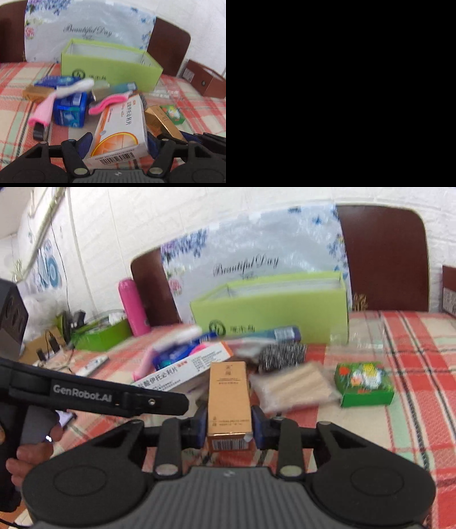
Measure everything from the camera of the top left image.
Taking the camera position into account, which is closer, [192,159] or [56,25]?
[192,159]

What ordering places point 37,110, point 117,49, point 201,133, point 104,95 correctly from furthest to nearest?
point 117,49
point 201,133
point 104,95
point 37,110

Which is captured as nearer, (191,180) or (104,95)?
(191,180)

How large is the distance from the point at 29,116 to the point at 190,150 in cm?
27.6

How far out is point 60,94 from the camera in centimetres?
20.4

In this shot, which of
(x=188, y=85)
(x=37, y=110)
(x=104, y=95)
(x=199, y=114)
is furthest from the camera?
(x=188, y=85)

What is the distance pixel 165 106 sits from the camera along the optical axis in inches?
12.81

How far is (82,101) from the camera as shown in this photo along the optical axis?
8.58 inches

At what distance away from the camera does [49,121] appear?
18.2 cm

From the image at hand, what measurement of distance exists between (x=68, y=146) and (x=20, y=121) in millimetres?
196

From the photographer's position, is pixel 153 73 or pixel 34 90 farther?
pixel 153 73

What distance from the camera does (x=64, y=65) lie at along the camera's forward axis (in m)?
0.298

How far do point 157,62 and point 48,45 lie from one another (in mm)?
451

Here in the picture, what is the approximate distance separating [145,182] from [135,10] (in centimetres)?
48.6

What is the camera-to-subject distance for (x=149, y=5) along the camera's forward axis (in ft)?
1.317

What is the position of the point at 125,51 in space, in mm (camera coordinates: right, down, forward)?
(46, -153, 465)

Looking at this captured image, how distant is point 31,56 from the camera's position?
40.8cm

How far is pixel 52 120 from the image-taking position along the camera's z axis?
23.2cm

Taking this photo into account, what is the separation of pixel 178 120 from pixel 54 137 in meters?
0.289

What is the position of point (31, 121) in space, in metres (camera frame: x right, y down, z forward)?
(-0.141, 0.048, 0.184)

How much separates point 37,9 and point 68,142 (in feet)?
1.496

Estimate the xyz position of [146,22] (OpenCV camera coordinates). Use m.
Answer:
(0.123, -0.265, 0.421)

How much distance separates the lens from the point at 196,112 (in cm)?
37.1
